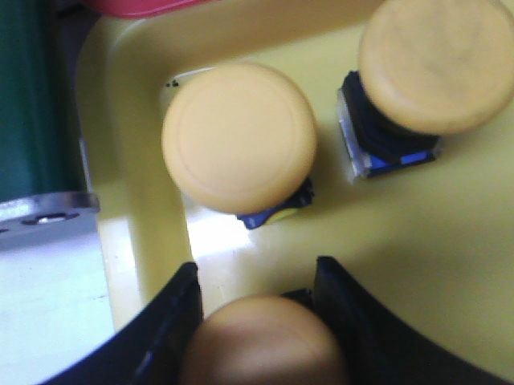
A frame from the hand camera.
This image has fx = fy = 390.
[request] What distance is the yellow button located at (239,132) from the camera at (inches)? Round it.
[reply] ~4 inches
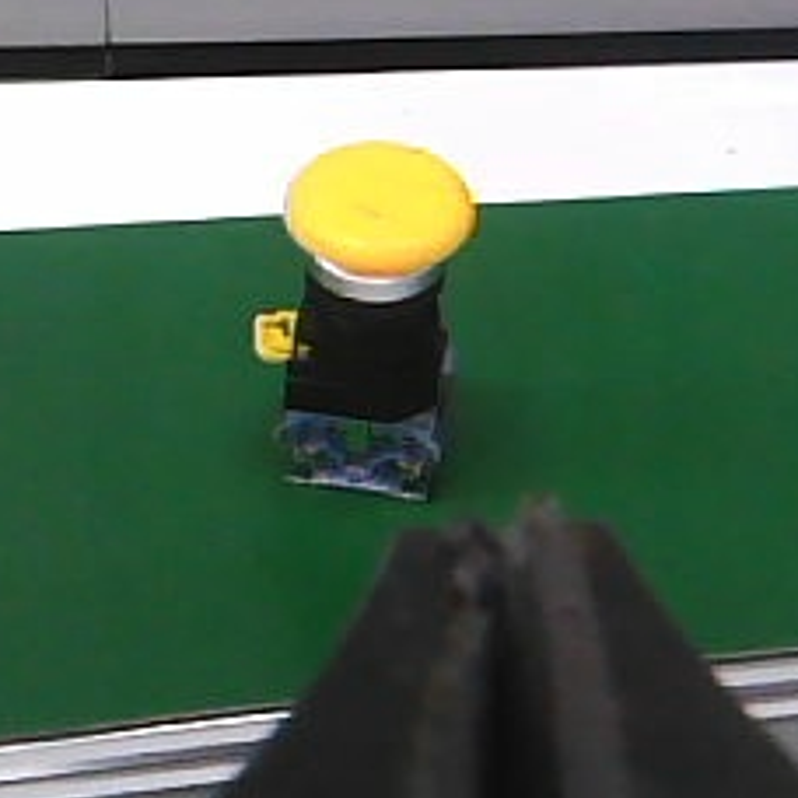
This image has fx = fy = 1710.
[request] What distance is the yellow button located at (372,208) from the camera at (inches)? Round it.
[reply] ~13 inches
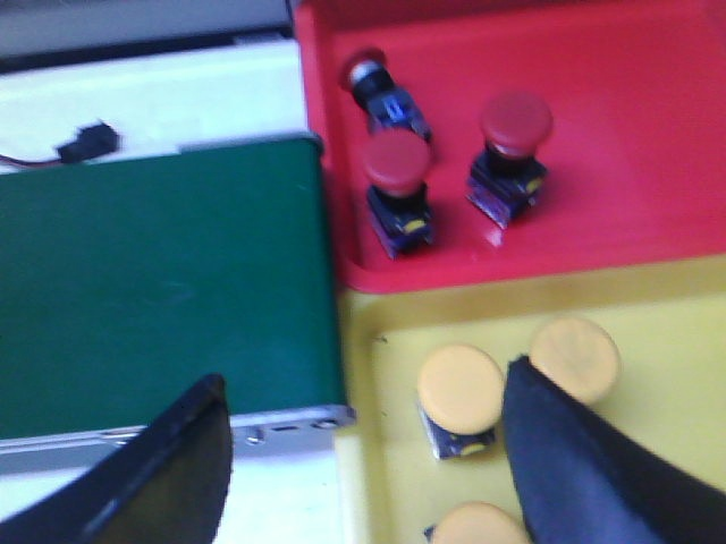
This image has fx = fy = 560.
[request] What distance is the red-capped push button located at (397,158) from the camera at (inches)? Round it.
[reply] ~12 inches
